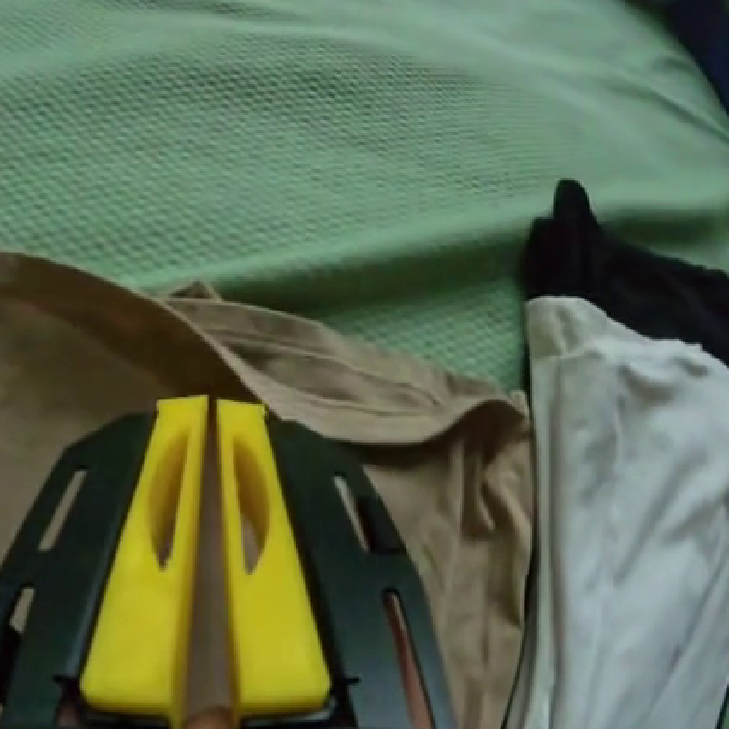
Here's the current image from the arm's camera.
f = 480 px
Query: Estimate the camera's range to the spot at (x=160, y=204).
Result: ~254 millimeters
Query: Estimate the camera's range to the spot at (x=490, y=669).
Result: ~216 millimeters
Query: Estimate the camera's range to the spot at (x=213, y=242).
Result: ~258 millimeters
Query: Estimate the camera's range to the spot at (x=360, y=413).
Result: ~242 millimeters
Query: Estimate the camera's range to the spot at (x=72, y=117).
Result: ~253 millimeters
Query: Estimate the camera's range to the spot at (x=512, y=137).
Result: ~408 millimeters
